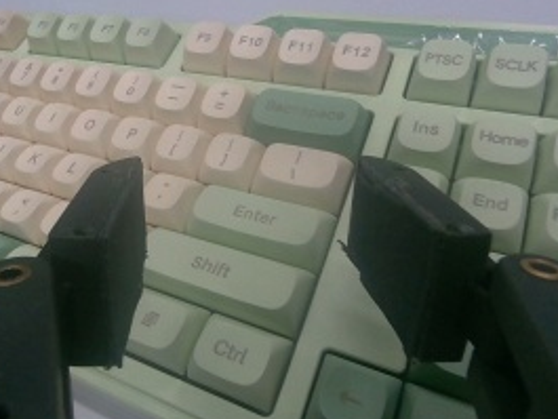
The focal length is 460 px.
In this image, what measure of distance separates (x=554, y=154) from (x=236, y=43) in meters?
0.103

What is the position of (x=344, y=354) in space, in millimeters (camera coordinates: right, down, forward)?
(15, 35, 114)

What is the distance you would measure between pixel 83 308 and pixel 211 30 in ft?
0.421

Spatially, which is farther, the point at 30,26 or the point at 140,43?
the point at 30,26

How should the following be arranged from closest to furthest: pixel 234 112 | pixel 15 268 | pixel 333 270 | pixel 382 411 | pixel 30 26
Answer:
pixel 15 268
pixel 382 411
pixel 333 270
pixel 234 112
pixel 30 26

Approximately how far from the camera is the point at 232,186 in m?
0.142

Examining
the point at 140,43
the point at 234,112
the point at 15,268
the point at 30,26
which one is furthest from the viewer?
the point at 30,26

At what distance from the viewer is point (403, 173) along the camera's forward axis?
0.315 feet

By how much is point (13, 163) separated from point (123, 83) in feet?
0.166

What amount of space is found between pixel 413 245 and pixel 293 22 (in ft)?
0.406

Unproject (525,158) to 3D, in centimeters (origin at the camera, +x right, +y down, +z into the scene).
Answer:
(6.2, -1.3, 12.5)

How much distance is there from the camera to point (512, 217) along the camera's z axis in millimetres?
120

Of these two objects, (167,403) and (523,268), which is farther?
(167,403)

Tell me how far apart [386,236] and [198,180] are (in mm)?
73

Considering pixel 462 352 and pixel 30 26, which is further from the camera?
pixel 30 26

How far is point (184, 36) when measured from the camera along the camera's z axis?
0.183m

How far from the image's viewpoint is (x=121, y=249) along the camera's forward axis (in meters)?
0.077

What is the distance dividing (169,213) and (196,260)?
0.063ft

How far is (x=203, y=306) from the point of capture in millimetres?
125

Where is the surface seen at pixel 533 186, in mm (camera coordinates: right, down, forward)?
(65, -6, 128)

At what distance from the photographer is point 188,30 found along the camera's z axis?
0.608 ft

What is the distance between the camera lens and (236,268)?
0.402 feet

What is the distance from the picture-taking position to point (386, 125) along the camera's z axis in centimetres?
14.6
